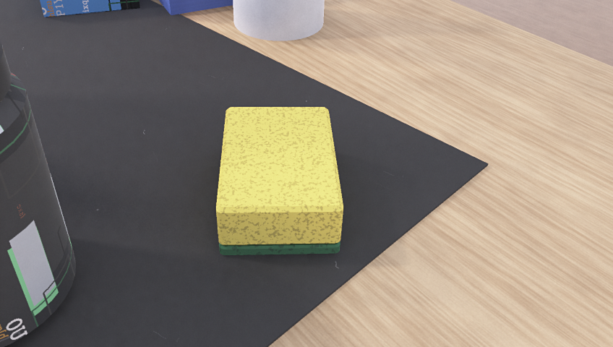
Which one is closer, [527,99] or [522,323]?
[522,323]

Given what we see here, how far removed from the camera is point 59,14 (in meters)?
0.50

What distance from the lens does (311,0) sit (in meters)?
0.47

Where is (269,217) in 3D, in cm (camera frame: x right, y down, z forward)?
(-1.7, 2.0, 27.3)

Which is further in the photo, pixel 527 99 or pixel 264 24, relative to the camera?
pixel 264 24

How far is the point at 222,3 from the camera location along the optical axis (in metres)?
0.52

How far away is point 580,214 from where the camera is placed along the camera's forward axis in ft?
1.05

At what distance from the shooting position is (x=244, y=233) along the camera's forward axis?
278 millimetres

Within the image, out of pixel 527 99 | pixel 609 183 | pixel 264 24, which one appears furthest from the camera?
pixel 264 24

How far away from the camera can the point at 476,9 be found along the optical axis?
2663 mm

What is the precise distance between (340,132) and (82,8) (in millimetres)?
271

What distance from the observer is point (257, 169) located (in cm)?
29.3

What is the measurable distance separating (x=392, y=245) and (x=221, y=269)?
0.09m

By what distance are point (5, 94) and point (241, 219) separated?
0.11m

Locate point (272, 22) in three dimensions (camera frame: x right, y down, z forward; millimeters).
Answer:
(-26, -119, 470)

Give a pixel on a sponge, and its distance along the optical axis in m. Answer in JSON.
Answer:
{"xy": [278, 183], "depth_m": 0.285}

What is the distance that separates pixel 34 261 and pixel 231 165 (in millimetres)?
101

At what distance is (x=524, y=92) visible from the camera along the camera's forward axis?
425mm
